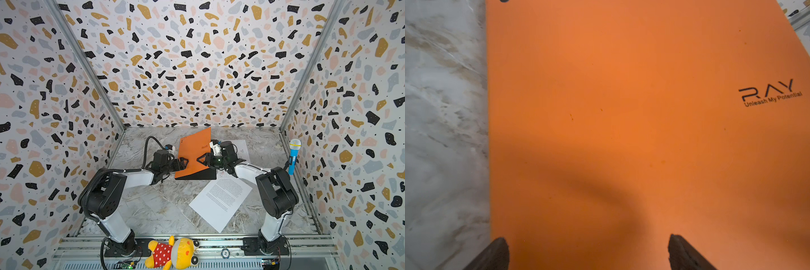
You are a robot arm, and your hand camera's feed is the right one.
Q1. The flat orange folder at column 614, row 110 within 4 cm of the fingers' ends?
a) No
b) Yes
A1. a

